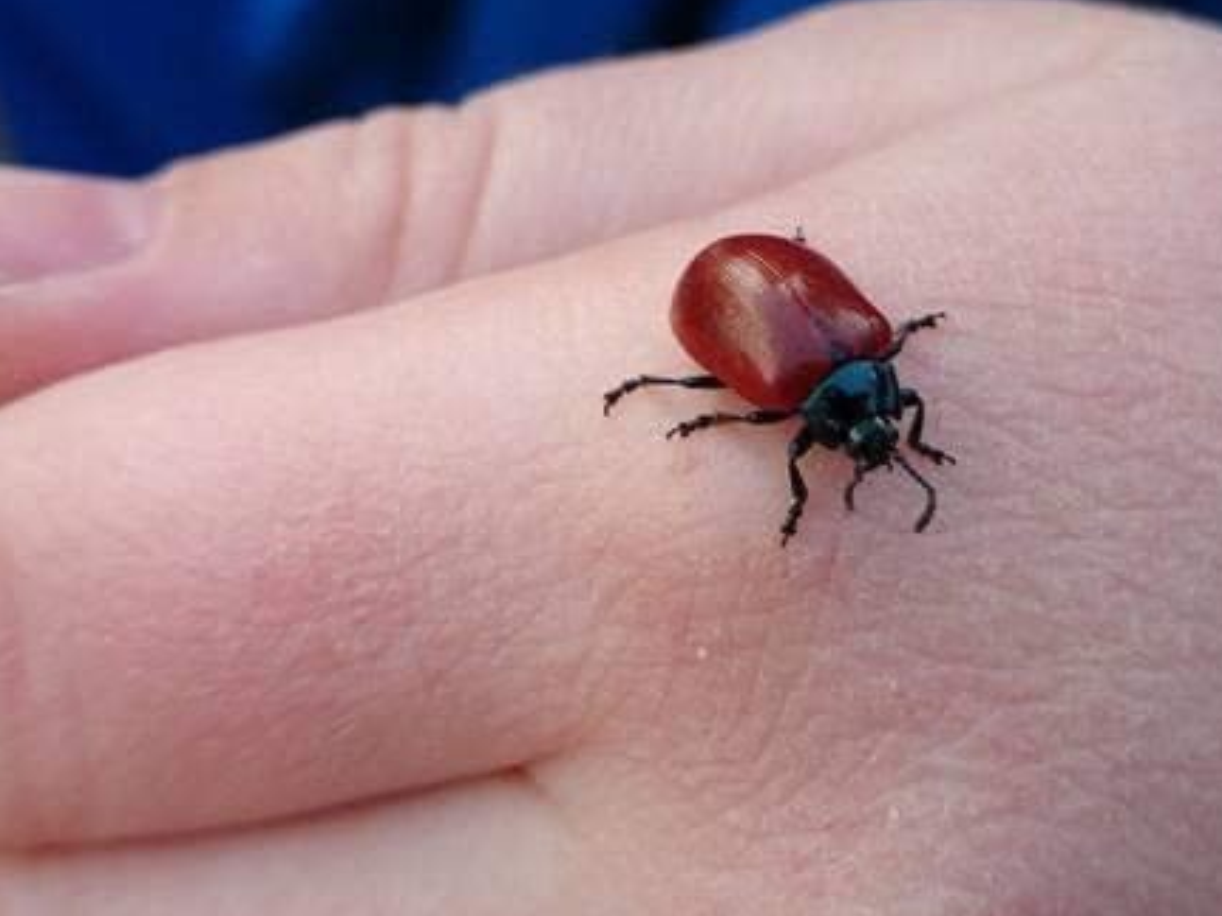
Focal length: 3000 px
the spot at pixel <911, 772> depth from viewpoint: 9.8 centimetres.
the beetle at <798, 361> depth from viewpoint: 10.4 centimetres.
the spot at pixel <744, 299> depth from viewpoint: 10.5 centimetres.
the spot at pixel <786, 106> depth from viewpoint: 11.5 centimetres.
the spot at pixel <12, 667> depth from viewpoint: 10.0 centimetres.
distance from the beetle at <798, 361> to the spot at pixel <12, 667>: 2.8 centimetres.
